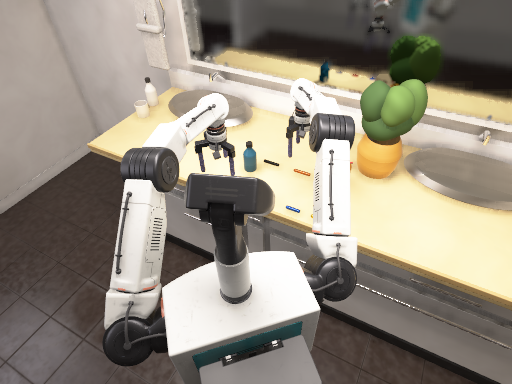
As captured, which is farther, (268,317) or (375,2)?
(375,2)

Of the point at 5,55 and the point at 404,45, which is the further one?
the point at 5,55

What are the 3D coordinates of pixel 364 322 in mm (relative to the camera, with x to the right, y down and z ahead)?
(628, 756, 1920)

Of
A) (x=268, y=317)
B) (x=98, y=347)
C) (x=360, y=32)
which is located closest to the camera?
(x=268, y=317)

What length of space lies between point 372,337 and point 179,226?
138.8 cm

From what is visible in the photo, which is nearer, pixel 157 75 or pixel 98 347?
pixel 98 347

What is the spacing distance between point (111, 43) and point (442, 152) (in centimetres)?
235.2

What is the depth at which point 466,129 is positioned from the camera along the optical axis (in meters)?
1.655

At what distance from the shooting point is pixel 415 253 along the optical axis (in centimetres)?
130.1

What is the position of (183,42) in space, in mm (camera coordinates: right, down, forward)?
(-470, -969, 2149)

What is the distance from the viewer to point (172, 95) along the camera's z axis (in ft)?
7.503

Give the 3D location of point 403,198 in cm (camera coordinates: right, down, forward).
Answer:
(67.5, 3.0, 151.8)

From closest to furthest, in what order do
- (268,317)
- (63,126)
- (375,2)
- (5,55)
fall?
(268,317), (375,2), (5,55), (63,126)

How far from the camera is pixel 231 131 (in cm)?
194.9

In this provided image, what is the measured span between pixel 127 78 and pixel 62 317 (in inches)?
70.35

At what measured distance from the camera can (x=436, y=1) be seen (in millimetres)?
1345

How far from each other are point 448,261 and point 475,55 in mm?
871

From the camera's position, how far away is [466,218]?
4.665 feet

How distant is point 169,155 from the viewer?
0.766m

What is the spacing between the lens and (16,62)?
2.502 m

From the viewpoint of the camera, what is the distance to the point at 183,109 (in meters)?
2.057

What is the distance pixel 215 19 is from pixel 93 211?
180.5 centimetres

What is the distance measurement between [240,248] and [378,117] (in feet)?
3.461
